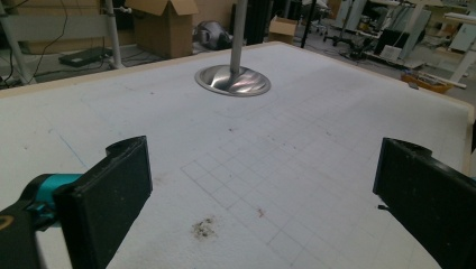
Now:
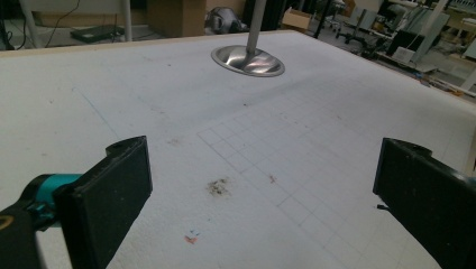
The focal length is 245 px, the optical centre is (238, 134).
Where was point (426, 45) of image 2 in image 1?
[411, 41]
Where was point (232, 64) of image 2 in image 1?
[217, 86]
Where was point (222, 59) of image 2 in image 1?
[207, 82]
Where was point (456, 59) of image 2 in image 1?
[442, 53]
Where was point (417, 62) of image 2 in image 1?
[404, 58]
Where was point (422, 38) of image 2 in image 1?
[407, 35]
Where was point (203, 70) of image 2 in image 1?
[187, 95]
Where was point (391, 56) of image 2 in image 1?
[379, 55]
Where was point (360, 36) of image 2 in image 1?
[347, 37]
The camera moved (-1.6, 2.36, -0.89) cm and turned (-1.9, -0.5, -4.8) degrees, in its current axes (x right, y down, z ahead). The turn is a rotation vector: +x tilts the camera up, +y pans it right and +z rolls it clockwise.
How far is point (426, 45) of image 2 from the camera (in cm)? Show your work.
In image 1: (411, 41)
Lens distortion: small
Without the rotation = (411, 41) rotated by (1.9, 0.5, 4.8) degrees = (424, 46)
Disparity in x = 424 - 426 = -2 px, too small to triangulate
Depth ≈ 305.5 cm
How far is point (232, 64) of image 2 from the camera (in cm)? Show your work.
In image 1: (217, 86)
Lens distortion: small
Without the rotation = (217, 86) rotated by (1.9, 0.5, 4.8) degrees = (223, 76)
Disparity in y = 76 - 64 = 12 px
Pixels from centre = 76 - 134 = -58 px
Depth = (focal length * move down - pixels from centre * move ahead) / disparity = (245 * 2.36 - (-58) * (-0.89)) / 12 = (578.2 - 51.62) / 12 = 526.58 / 12 = 43.9 cm
